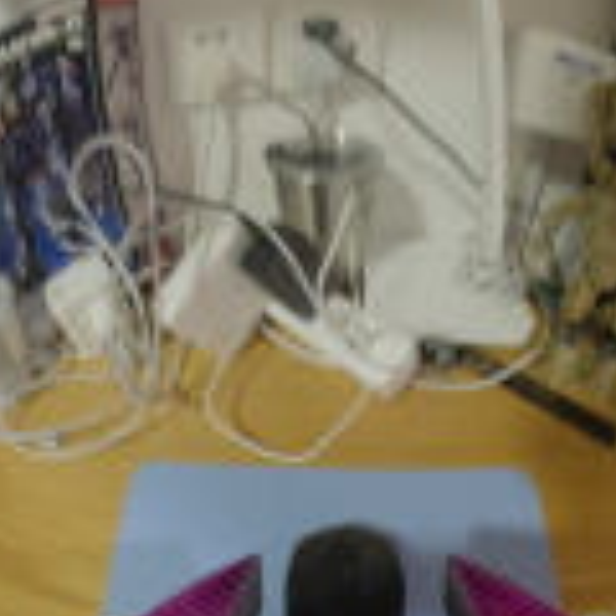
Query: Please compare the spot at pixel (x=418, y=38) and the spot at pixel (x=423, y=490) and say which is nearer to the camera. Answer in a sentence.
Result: For the spot at pixel (x=418, y=38) versus the spot at pixel (x=423, y=490), closer to the camera is the spot at pixel (x=423, y=490).
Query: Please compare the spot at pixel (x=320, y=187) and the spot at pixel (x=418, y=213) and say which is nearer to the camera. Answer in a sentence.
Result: For the spot at pixel (x=320, y=187) versus the spot at pixel (x=418, y=213), closer to the camera is the spot at pixel (x=320, y=187).
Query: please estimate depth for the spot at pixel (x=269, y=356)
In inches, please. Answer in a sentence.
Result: The z-distance from the camera to the spot at pixel (x=269, y=356) is 13.9 inches.
